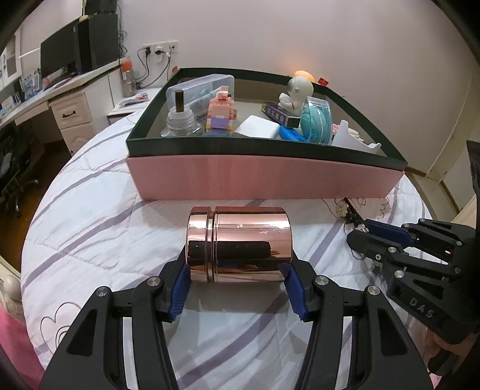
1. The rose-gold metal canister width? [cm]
Best guess: 5.4 cm.
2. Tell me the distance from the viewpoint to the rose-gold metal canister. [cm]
About 9.0 cm.
